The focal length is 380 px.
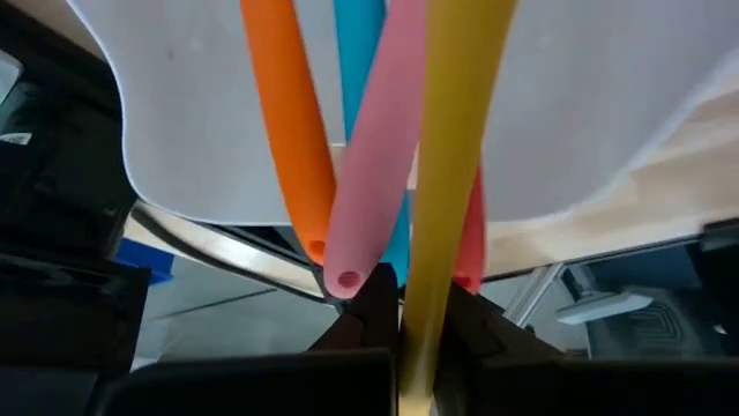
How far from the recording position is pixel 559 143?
12.2cm

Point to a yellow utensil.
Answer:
(455, 138)

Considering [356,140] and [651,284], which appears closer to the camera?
[356,140]

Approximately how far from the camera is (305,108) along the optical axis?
0.091 metres

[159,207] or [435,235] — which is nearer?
[435,235]

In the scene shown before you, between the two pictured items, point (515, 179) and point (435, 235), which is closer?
point (435, 235)

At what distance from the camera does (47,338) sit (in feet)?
0.351

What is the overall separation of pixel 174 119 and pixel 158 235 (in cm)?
22.7

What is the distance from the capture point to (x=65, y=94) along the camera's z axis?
14.0 cm

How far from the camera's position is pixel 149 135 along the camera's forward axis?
11.4cm

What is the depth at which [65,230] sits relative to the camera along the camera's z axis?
146mm

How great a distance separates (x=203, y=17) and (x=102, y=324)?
0.367 feet

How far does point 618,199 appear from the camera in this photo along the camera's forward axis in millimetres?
241

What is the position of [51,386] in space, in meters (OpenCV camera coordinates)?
(-0.091, 0.049, 0.105)

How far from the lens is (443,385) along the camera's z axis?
0.076 metres

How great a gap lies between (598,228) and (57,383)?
1.032 feet

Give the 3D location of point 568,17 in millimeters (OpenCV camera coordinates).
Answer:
(66, -65, 124)

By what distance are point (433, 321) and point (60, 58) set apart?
0.556 feet
